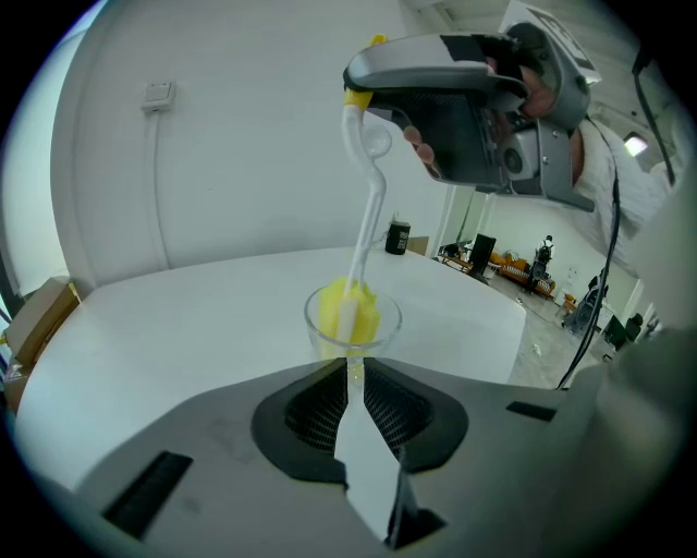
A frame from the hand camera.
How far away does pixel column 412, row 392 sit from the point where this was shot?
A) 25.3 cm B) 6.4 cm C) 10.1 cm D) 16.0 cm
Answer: B)
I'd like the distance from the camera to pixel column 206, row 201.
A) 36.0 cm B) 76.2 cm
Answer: A)
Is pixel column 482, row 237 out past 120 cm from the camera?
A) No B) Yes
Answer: B)
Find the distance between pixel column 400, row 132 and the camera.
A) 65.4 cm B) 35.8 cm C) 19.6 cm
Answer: A)
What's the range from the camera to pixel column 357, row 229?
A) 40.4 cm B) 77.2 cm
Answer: B)
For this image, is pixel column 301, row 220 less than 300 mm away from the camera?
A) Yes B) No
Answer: B)
